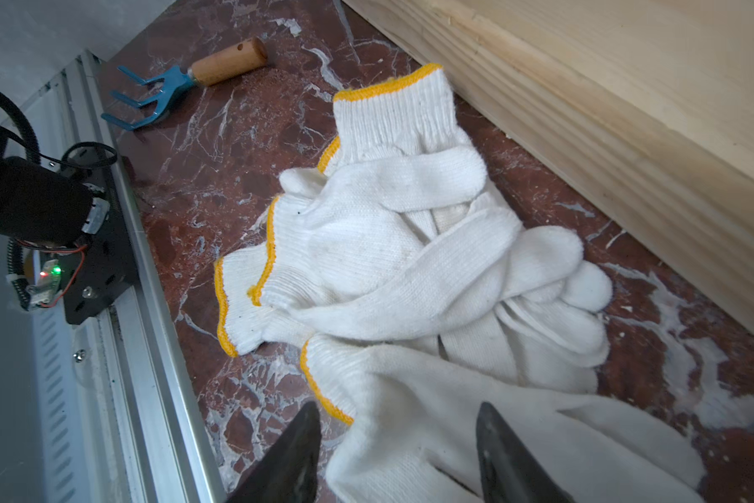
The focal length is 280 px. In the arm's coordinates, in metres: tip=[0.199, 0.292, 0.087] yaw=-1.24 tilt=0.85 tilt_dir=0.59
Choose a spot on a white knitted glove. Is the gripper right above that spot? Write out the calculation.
White knitted glove: pixel (408, 400)
Going straight down, the gripper lands at: (419, 400)
Gap right in the image ≈ -0.005 m
Gap up in the image ≈ 0.001 m
Image right, in the arm's axes = (cos(yaw), sin(yaw)) = (cos(-1.24), sin(-1.24)) = (0.325, -0.946)
Image up, in the arm's axes = (-sin(yaw), cos(yaw)) = (0.946, 0.325)
Move = gap right × image right + gap up × image up = -0.005 × (0.325, -0.946) + 0.001 × (0.946, 0.325) = (-0.001, 0.005) m
New position = tip + move = (0.199, 0.292) + (-0.001, 0.005) = (0.198, 0.297) m
Distance to move = √((-0.001)² + 0.005²) = 0.005 m
Lined up (within 0.02 m)? 0.005 < 0.02, so yes
